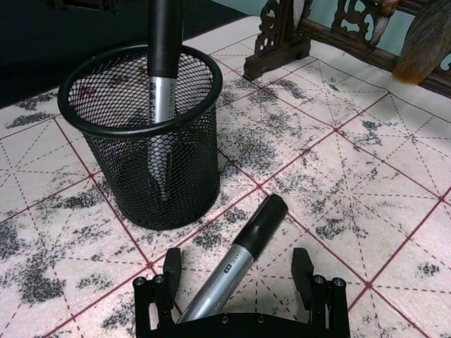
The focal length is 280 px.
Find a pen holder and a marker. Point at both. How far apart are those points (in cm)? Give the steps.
Pen holder: at (167, 177), depth ≈ 15.6 cm
Marker: at (243, 252), depth ≈ 16.9 cm
Offset across the image ≈ 6.4 cm
Depth offset = 16.9 - 15.6 = 1.3 cm
Distance = sqrt(offset across the image^2 + depth offset^2) = sqrt(6.4^2 + 1.3^2) = 6.5 cm
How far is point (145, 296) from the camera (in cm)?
12.8
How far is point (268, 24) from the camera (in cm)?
28.9
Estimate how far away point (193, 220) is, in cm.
19.9
